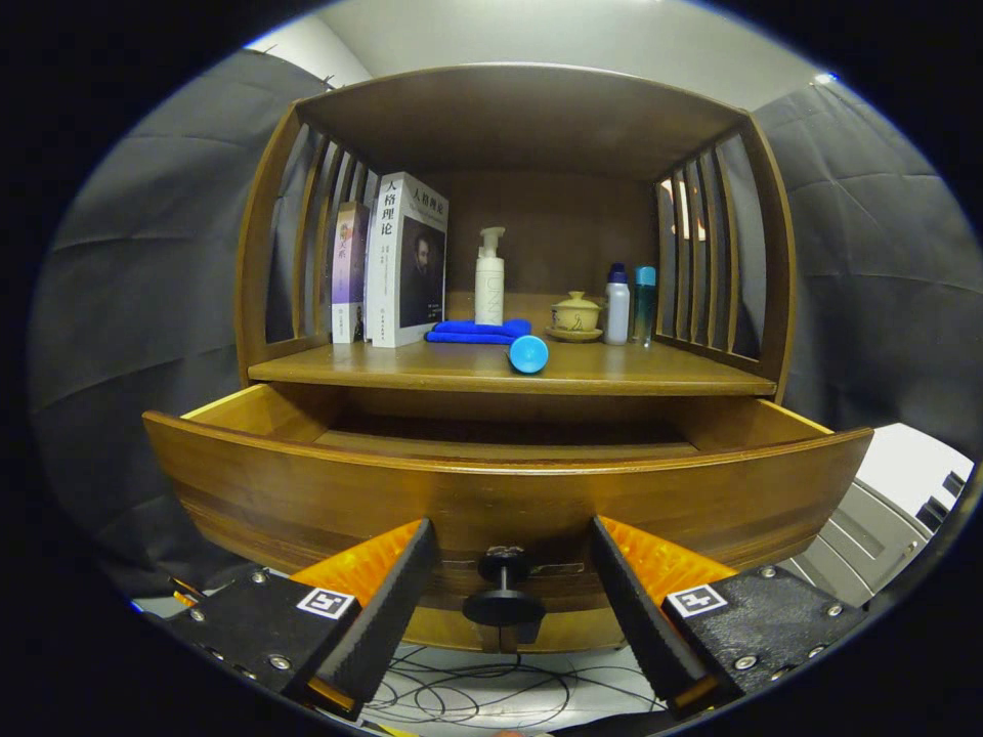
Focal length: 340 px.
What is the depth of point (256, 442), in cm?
13.3
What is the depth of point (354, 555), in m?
0.101
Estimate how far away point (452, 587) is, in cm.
14.7
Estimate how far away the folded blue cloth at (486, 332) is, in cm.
47.7
